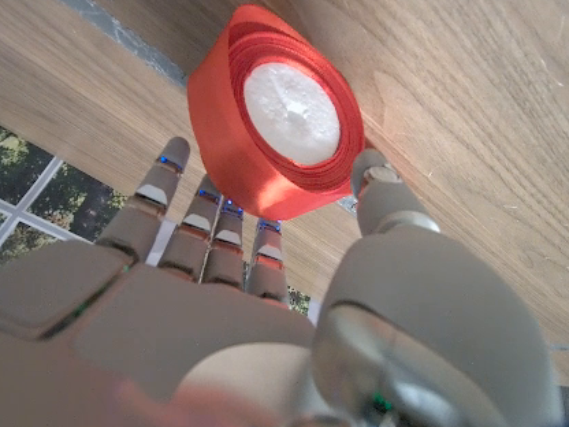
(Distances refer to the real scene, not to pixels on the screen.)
Judging from the image, how far is the point at (554, 133) from the point at (96, 19)? 29.2 cm
The point at (517, 207) closer than 50 cm to the lens? True or false? True
So how far away from us is the point at (438, 25) in this picture? 15.0 cm
Roughly how far is the point at (204, 52) from the point at (517, 207) in the actual scene? 24.9 cm
Given 30 cm, is the point at (204, 52) nearer the camera than that? True or false? True
Give me the range from the camera to the point at (554, 133). 18.1 cm
how much farther is the point at (62, 204) compared to the point at (96, 19) 17.8 cm
